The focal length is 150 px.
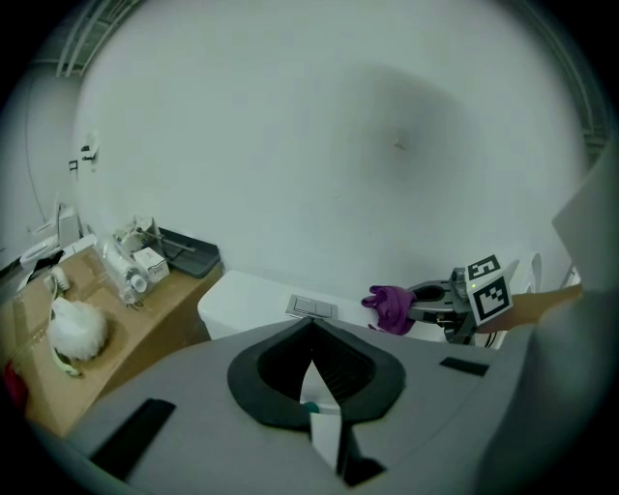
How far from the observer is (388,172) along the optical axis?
0.278m

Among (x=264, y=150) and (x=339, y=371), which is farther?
(x=264, y=150)

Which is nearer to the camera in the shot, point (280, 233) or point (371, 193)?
point (371, 193)

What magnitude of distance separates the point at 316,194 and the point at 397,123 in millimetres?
243

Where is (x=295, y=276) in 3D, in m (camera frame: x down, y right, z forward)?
(0.086, -0.043, 0.408)

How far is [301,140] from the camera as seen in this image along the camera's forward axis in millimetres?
274

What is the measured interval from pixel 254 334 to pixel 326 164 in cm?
31.8

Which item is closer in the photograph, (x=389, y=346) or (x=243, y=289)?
(x=389, y=346)

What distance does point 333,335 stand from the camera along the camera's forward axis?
0.079m

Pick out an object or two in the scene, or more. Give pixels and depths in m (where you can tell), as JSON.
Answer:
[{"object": "cloth", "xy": [393, 307], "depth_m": 0.222}, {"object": "white wall", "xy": [338, 145], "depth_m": 0.270}, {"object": "point", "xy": [312, 372]}, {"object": "silver flush plate", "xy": [312, 307], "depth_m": 0.250}]

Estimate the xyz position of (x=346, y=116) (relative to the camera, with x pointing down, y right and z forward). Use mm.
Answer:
(-272, 76, 242)

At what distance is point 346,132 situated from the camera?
25.7cm

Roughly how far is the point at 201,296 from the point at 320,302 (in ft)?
1.109

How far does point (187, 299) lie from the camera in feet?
0.941

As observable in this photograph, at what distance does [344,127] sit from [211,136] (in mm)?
332

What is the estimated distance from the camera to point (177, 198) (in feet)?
1.187

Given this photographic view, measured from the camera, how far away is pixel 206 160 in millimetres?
308

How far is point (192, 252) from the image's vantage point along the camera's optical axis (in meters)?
0.405
